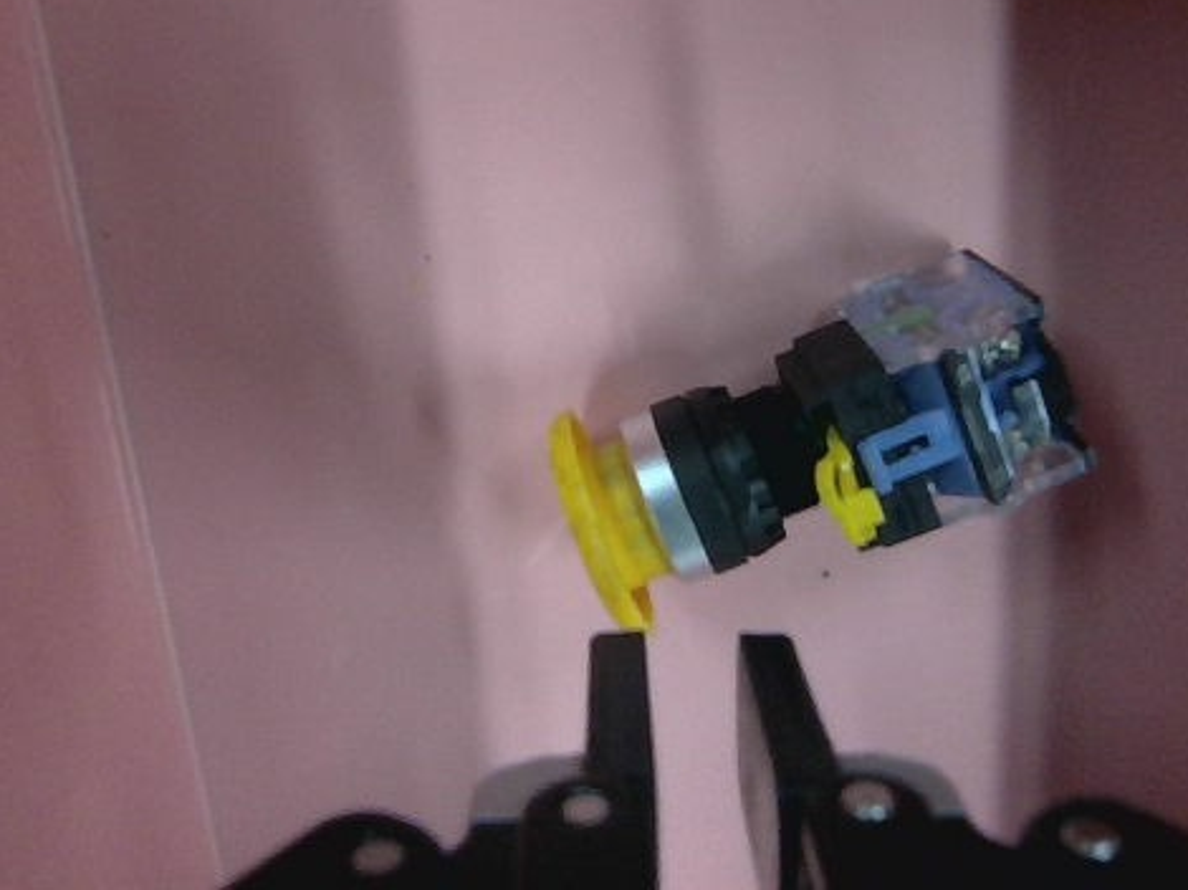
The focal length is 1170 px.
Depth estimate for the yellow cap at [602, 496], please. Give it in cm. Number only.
18.1

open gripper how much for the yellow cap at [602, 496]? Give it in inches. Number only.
0.5

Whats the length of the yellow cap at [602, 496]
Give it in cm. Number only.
3.6

